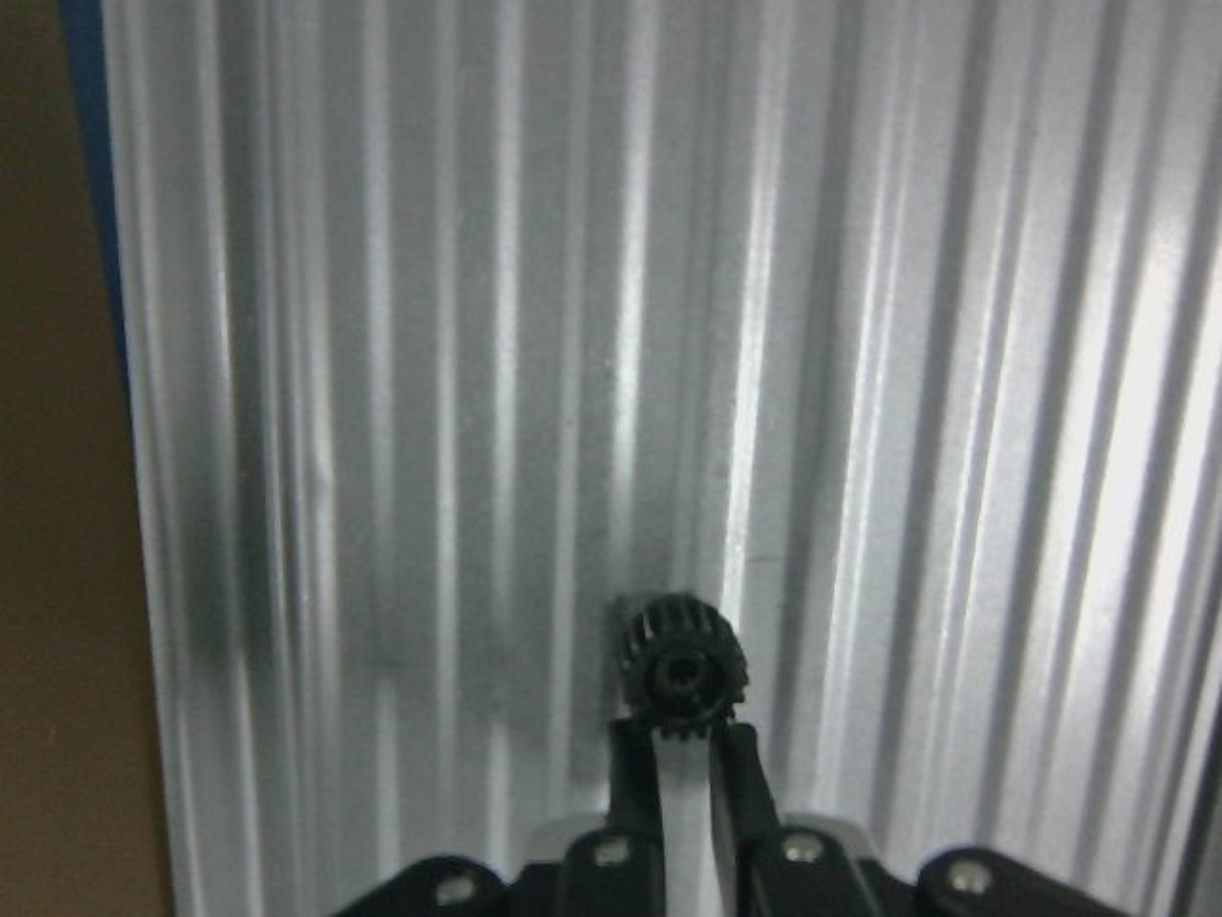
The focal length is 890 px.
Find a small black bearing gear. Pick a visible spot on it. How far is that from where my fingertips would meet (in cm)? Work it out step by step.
Where the fingertips would meet: at (680, 778), depth ≈ 16.0 cm
Small black bearing gear: at (680, 654), depth ≈ 14.8 cm
Ahead = object depth − fingertip depth = 14.8 − 16.0 = -1.2 cm
Right of the fingertips ≈ -0.1 cm
Down from the fingertips ≈ -2.5 cm
Total distance = √(ahead² + right² + down²) = √((-1.2)² + (-0.1)² + (-2.5)²) = 2.8 cm
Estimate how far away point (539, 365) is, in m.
0.144
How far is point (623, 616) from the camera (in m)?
0.154
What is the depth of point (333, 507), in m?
0.148
